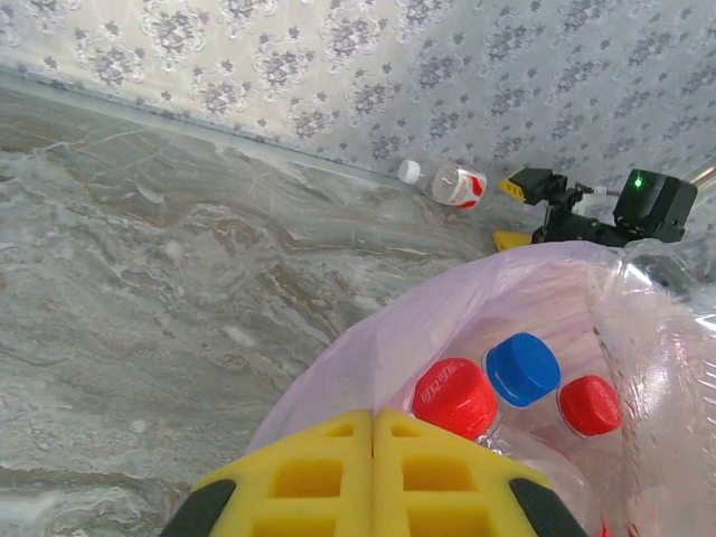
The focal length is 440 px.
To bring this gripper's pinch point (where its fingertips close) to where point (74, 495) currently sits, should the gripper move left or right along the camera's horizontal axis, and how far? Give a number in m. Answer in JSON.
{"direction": "left", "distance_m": 0.207}

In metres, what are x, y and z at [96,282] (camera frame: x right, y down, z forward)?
(-0.238, 0.012, 0.389)

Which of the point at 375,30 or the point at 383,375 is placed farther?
the point at 375,30

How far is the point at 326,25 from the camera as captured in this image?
0.471 m

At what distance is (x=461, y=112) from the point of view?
0.591 metres

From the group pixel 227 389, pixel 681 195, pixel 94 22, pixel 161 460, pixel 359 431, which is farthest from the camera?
pixel 681 195

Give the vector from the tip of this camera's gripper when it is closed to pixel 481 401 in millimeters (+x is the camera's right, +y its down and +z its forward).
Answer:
(38, 9, 53)

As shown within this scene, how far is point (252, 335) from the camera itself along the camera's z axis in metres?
0.430

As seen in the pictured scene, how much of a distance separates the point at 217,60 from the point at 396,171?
294 millimetres

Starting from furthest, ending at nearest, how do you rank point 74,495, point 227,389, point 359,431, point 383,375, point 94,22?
point 94,22 > point 227,389 > point 74,495 > point 383,375 > point 359,431

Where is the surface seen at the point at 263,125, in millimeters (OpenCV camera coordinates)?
(-131, -188, 574)

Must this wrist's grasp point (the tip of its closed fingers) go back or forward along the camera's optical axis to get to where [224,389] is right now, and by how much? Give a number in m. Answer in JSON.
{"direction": "forward", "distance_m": 0.298}

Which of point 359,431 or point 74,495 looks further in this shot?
point 74,495

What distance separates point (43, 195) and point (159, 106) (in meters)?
0.184

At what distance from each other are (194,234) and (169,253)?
0.114 feet

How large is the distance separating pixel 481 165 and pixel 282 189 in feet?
1.052

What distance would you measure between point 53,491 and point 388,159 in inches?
21.04

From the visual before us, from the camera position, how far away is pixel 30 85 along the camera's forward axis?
464mm

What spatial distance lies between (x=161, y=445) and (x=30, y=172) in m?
0.289

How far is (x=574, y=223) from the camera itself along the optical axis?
55.4 centimetres

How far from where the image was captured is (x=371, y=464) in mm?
67

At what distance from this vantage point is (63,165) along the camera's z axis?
17.05 inches

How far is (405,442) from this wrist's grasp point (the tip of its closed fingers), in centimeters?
2.1

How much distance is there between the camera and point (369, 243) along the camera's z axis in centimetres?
56.4

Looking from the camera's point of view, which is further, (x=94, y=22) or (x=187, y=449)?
(x=94, y=22)

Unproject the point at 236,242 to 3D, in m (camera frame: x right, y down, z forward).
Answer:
(-0.138, -0.029, 0.477)

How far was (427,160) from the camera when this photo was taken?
2.169ft
